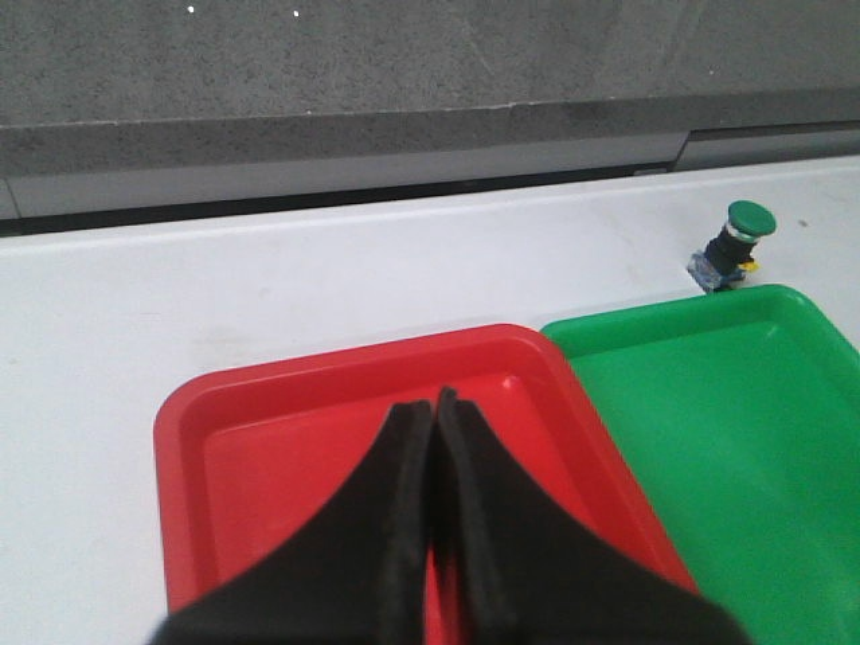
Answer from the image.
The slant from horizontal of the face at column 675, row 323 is 71°.
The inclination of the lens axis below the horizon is 49°.
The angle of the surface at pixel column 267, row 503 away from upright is 87°.
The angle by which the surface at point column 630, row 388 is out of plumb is 89°.
